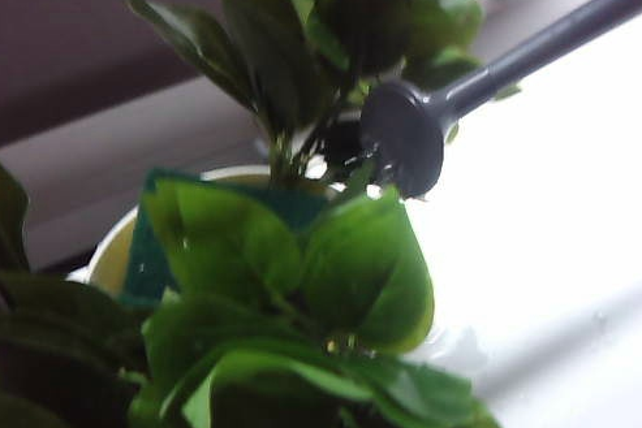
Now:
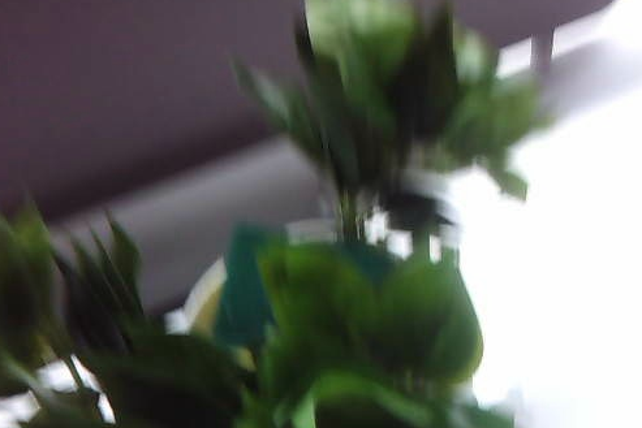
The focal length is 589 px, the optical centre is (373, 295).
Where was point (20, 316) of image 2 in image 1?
out of view
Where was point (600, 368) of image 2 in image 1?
[560, 316]
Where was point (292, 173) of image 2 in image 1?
[223, 111]
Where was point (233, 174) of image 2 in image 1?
[156, 113]
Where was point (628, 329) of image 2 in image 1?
[588, 273]
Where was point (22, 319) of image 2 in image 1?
out of view
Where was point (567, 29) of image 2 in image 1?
out of view
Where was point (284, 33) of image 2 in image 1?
out of view
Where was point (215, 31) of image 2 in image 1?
out of view
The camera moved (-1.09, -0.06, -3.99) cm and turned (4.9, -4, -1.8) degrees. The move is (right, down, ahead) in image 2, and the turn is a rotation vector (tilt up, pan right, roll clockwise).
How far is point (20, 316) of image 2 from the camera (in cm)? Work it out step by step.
In image 1: out of view, so can't triangulate
Depth by eye ≈ 26.9 cm
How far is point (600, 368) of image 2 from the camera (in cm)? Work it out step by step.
In image 1: (560, 316)
Lens distortion: small
With the camera's turn undone = (560, 316) rotated by (-4.9, 4, 1.8) degrees = (606, 375)
Shift in y = 375 − 368 = 7 px, too small to triangulate
Depth by eye ≈ 46.9 cm
